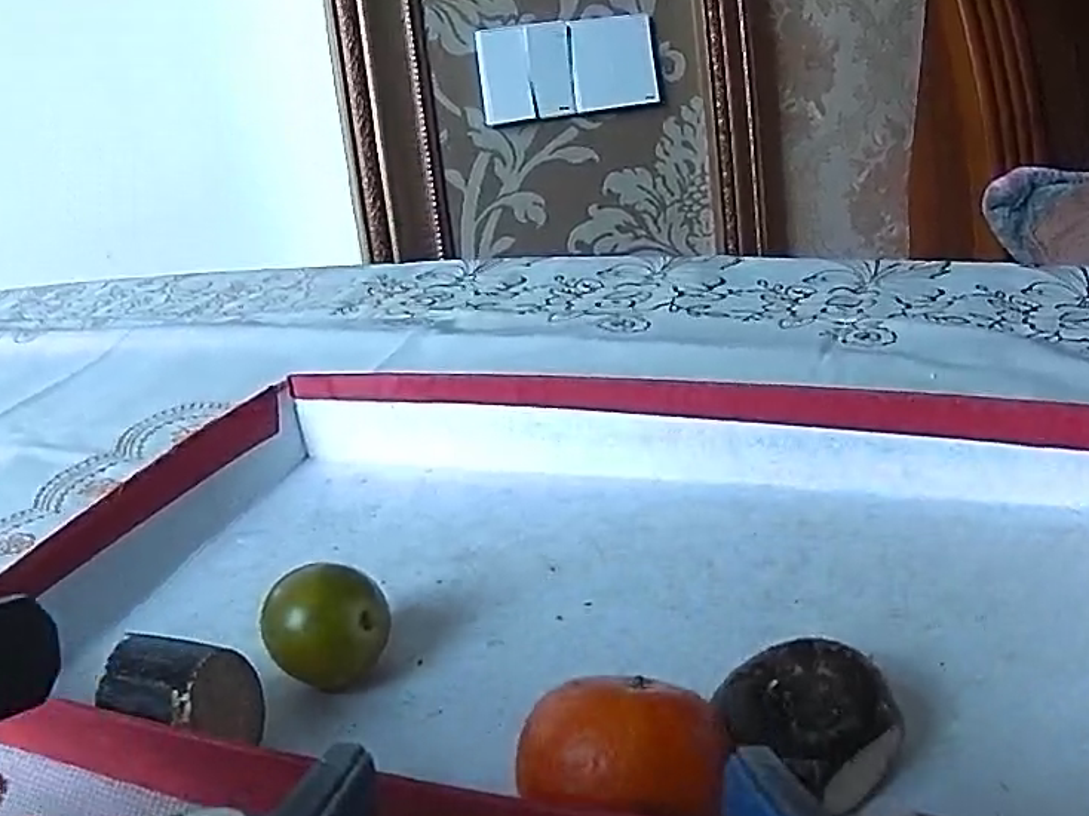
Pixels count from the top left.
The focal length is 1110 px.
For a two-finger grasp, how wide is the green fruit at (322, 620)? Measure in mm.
I'd say 34 mm.
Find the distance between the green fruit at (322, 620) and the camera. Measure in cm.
Looks like 27.8 cm.
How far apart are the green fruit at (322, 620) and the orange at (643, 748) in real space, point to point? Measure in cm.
roughly 10.8 cm
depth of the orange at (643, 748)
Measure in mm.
Looks like 203 mm.
